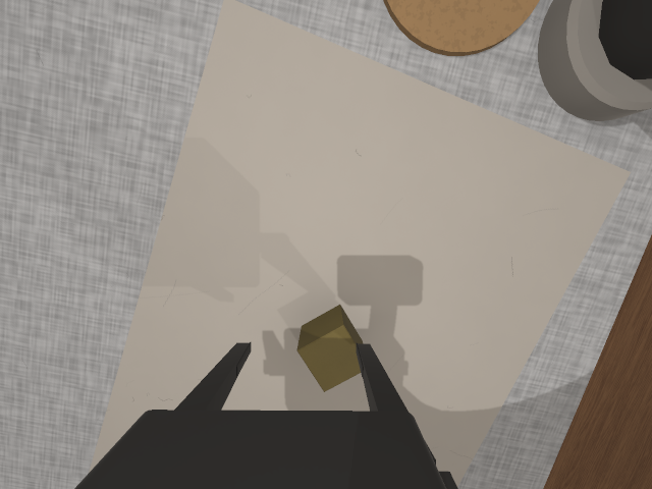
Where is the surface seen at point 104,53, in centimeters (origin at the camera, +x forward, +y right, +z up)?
(15.0, -13.4, 11.5)

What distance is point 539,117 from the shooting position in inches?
6.19

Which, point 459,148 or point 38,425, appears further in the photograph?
point 38,425

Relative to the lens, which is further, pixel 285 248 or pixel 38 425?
pixel 38 425

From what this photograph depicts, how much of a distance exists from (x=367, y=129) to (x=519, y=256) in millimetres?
134

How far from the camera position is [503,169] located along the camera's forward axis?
161 millimetres

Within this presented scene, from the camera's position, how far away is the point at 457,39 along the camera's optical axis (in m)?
0.146

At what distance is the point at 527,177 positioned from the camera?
16.2 cm

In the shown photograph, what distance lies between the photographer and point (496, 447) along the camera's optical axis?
194mm

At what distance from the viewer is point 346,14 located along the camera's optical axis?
0.484 feet

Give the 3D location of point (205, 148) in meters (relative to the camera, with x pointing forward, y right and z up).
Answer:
(0.157, -0.077, 0.061)

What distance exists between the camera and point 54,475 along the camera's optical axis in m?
0.195

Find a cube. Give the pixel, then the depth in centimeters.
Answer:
(330,347), 14.4 centimeters

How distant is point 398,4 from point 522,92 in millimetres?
92

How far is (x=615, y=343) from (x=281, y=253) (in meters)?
1.377

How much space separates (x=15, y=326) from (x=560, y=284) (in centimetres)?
38.5

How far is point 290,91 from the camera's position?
153 mm
